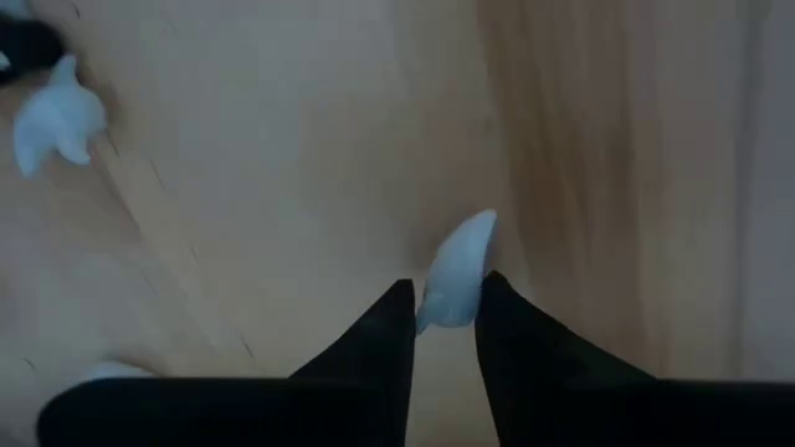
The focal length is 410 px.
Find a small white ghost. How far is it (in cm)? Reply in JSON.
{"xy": [451, 297], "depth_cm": 10.8}
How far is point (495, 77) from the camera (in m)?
0.091
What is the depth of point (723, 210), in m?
0.097
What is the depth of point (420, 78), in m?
0.094
